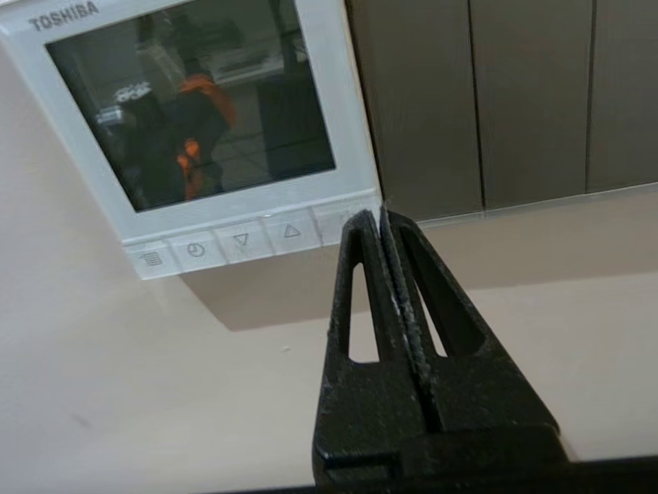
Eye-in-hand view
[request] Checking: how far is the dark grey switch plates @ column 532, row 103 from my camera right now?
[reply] 0.112 m
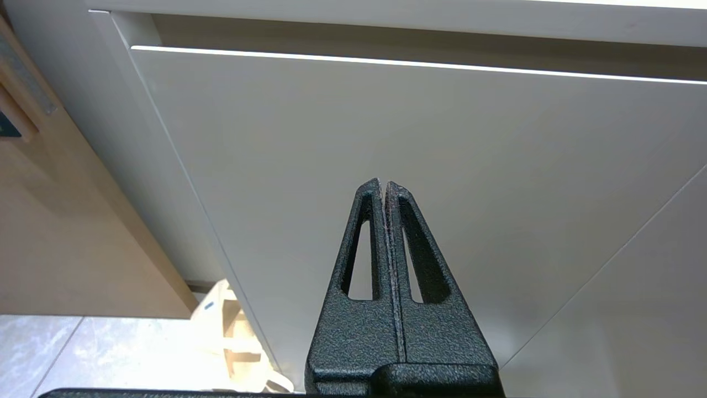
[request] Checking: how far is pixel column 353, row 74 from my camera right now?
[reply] 0.188 m
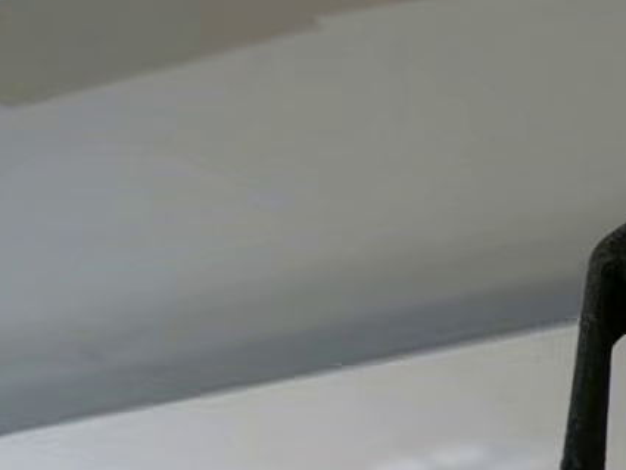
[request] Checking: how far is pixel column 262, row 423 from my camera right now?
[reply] 0.349 m
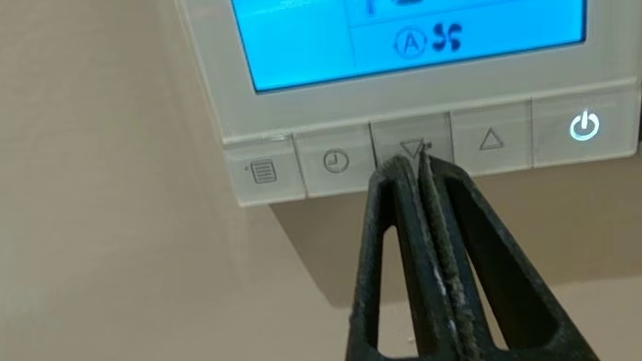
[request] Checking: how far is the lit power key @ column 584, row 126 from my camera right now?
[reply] 0.111 m
